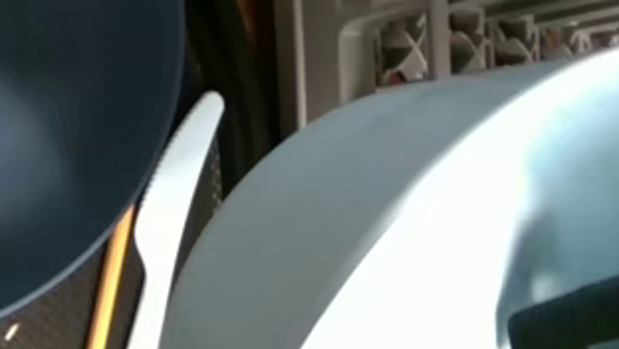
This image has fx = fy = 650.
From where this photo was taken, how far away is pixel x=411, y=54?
In this image, the depth of pixel x=411, y=54 is roughly 26.3 centimeters.
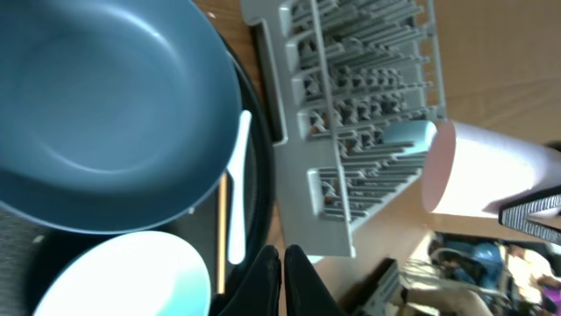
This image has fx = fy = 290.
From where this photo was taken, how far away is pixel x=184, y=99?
In this image, the depth of pixel x=184, y=99 is roughly 28.1 centimeters.
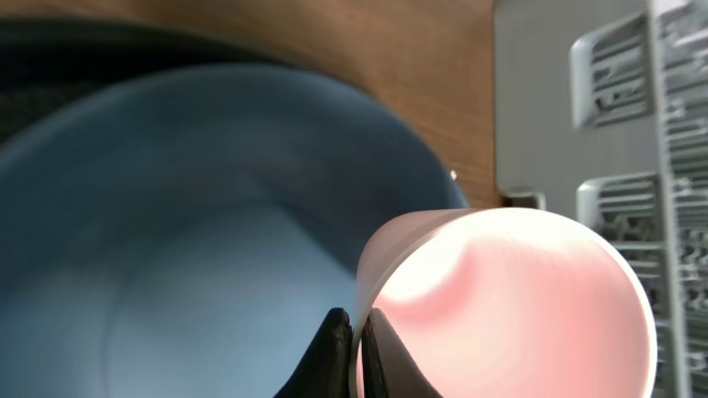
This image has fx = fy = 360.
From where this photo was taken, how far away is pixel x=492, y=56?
In this image, the depth of pixel x=492, y=56 is roughly 28.4 centimeters.
